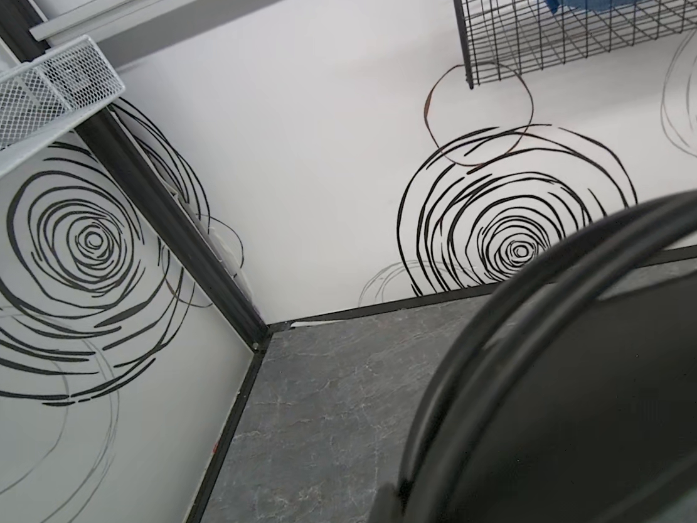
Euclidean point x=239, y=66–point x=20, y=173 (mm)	236
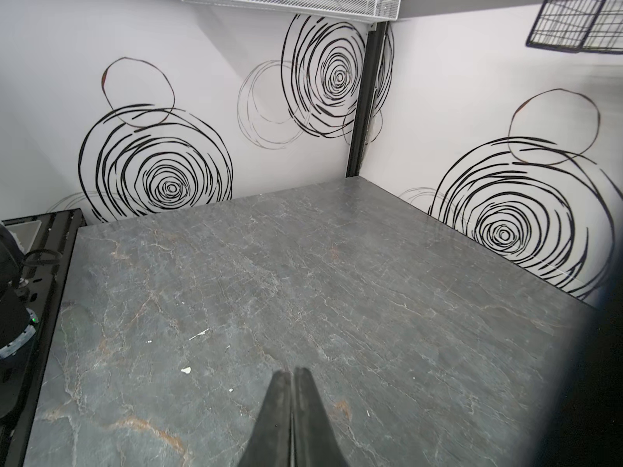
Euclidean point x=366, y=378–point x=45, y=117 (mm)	650
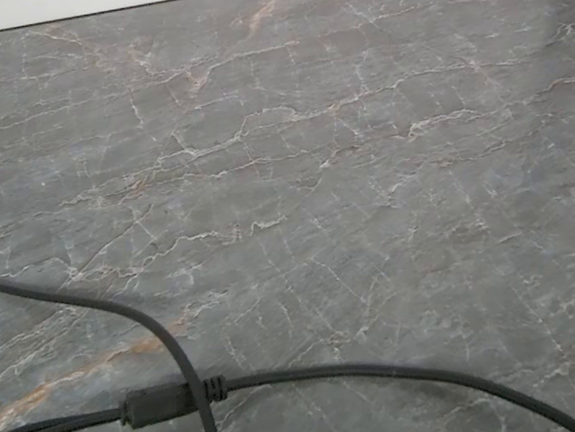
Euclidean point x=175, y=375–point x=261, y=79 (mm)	176
